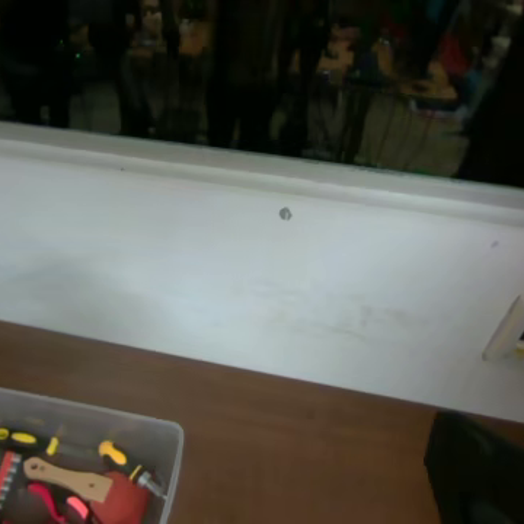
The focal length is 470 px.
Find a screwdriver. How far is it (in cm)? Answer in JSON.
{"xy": [112, 453], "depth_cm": 66.9}
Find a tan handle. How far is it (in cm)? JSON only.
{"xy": [88, 485], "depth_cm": 65.2}
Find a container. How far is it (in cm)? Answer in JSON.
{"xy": [83, 424], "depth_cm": 66.8}
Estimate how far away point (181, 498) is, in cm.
66.4
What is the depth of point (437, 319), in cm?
71.4
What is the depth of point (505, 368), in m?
0.74
